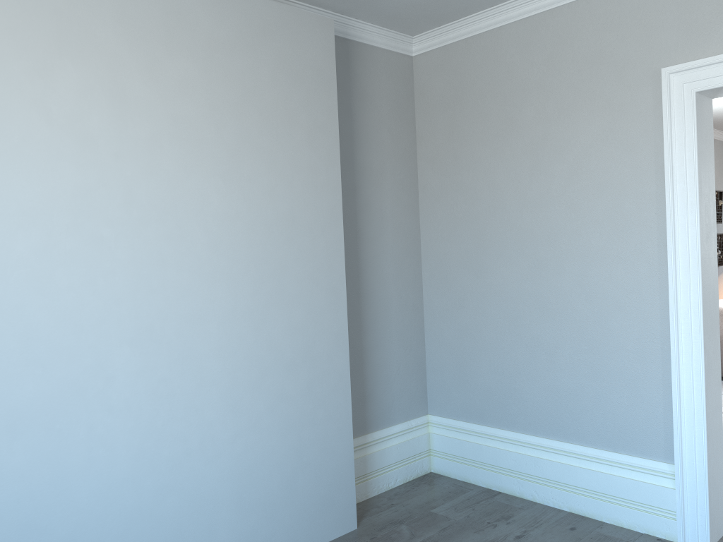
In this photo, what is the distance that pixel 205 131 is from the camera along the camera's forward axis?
265 cm

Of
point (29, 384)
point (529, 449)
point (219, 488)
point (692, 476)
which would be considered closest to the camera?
point (29, 384)

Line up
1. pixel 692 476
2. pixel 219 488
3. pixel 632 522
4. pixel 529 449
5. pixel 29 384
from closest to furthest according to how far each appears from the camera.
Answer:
pixel 29 384 < pixel 219 488 < pixel 692 476 < pixel 632 522 < pixel 529 449

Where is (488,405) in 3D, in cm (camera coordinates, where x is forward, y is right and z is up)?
(370, 75, -82)

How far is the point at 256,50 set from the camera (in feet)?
9.30

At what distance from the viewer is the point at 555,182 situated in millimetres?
3322

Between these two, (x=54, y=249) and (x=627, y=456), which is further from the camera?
(x=627, y=456)

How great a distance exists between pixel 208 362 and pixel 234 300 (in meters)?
0.28

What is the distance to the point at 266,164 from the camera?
2.87 m

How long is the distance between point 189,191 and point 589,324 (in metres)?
2.08

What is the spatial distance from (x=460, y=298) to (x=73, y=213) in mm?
2288

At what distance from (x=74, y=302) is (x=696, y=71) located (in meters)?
2.77

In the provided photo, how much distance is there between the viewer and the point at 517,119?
3464mm

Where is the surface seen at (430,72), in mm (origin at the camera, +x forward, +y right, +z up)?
(3896, 428, 1211)

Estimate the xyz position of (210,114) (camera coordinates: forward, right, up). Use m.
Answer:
(2.67, -0.64, 0.65)

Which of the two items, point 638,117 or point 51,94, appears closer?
point 51,94

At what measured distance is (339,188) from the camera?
3172mm

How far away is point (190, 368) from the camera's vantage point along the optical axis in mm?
2587

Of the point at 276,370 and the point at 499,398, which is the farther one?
the point at 499,398

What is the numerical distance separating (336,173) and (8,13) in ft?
5.04

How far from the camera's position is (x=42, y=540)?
7.18 ft

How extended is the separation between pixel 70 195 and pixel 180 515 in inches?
52.7

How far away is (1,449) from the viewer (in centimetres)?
210
